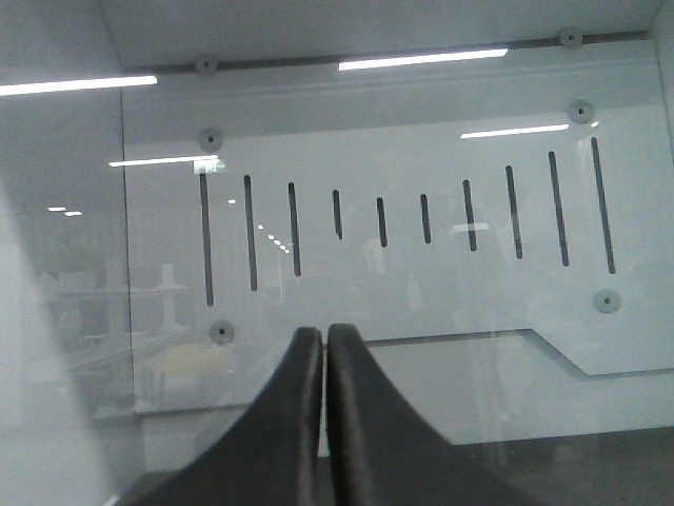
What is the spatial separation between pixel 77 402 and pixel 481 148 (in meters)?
0.903

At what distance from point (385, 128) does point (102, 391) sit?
33.80 inches

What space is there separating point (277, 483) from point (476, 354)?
97.7 centimetres

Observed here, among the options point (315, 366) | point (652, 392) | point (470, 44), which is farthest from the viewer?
point (652, 392)

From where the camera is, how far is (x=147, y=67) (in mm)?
1019

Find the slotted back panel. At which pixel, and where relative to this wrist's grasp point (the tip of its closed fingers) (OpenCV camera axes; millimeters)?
[421, 242], offset (182, -7, 871)

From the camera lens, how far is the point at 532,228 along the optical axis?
1026mm

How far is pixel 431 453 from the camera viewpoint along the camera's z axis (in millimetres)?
69

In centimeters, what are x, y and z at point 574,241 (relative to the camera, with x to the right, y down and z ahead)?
(50.1, 2.2, 105.7)

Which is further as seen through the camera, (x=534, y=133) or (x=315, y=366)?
(x=534, y=133)

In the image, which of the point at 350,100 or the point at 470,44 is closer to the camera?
the point at 350,100

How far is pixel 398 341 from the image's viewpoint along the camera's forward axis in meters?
1.258

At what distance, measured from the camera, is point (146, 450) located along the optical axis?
1491mm

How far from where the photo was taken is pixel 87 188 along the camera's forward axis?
86.0 cm

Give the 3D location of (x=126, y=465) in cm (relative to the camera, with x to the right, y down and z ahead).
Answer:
(-51.1, 60.2, 134.5)

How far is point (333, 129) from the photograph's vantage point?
40.14 inches

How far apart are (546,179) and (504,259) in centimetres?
17.2

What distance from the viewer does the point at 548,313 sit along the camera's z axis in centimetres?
96.9
